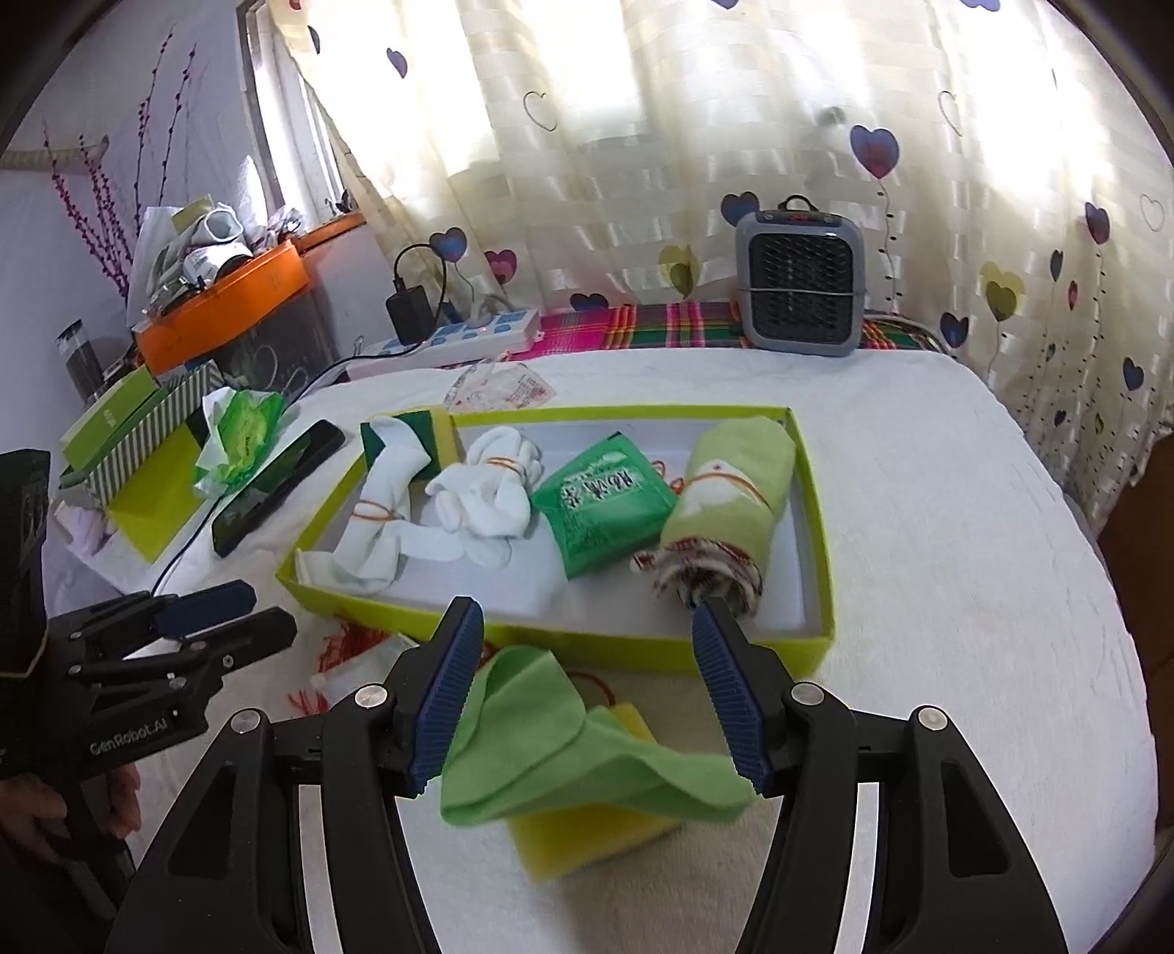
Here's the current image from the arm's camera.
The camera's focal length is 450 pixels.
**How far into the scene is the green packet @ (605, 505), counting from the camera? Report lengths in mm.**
216 mm.

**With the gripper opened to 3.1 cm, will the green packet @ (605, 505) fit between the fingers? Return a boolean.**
False

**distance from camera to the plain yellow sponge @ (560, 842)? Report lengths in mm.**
112 mm.

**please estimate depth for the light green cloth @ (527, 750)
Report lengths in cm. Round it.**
12 cm.

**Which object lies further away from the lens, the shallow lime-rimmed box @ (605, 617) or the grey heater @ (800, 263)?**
The grey heater.

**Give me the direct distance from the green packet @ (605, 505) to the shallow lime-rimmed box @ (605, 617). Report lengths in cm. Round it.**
5 cm.

